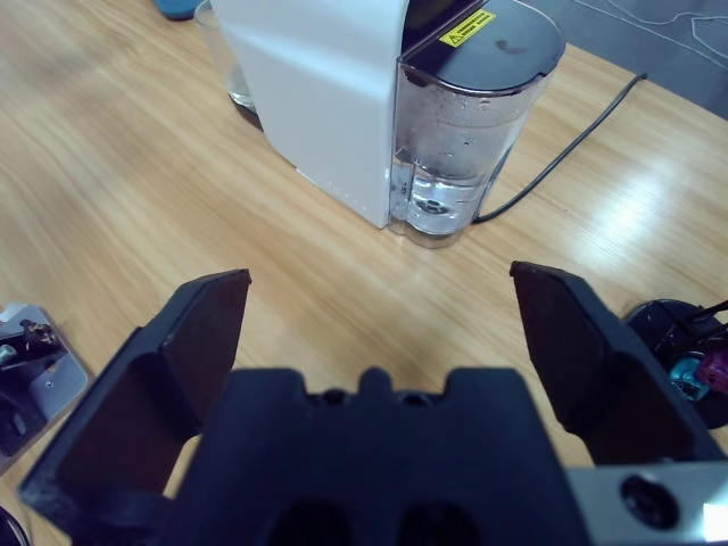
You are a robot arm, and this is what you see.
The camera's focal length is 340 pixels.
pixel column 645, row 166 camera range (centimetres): 38
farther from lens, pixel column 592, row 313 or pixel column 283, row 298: pixel column 283, row 298
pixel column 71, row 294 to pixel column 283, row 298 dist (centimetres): 20
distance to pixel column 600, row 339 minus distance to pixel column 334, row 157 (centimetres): -23
